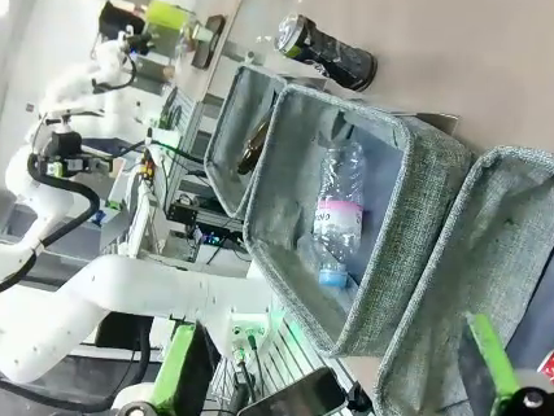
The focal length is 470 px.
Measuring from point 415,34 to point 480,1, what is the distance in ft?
0.355

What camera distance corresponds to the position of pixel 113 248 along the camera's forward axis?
288.0cm

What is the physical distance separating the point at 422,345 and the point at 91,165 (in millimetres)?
765

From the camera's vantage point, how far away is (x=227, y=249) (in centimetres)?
262.5

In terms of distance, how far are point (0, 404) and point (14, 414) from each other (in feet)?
0.409

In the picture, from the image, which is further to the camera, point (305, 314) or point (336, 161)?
point (336, 161)

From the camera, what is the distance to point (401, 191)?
0.348 m

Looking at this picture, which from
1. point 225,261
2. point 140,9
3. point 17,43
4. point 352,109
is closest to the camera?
point 352,109

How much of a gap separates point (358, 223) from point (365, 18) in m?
0.335

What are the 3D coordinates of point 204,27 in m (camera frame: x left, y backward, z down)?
(0.386, -2.280, -0.922)

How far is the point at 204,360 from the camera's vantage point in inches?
5.38

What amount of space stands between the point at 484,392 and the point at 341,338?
0.939ft

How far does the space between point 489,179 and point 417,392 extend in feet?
0.577

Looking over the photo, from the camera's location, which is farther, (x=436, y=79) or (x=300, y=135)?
(x=300, y=135)

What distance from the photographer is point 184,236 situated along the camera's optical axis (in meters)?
2.608

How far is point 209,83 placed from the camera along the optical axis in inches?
84.60

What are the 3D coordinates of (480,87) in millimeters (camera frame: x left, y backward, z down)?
(-198, -420, -119)

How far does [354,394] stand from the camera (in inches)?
26.62

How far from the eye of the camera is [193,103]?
7.430 ft

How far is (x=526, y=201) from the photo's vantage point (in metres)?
0.311

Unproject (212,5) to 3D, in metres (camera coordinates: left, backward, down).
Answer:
(0.387, -2.497, -1.148)

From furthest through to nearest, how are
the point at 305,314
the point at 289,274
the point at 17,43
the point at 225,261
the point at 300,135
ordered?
the point at 17,43 > the point at 225,261 > the point at 300,135 > the point at 289,274 > the point at 305,314
